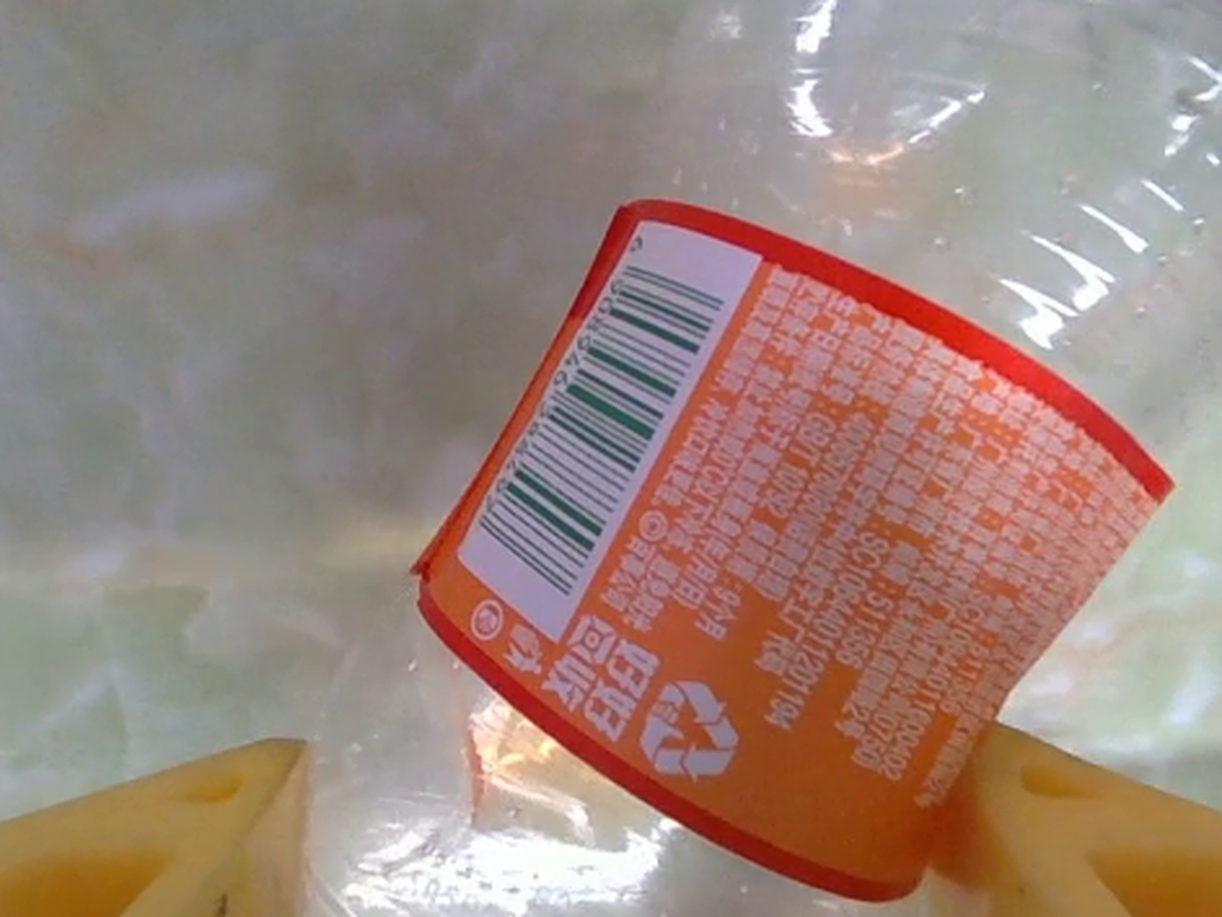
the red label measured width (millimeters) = 48
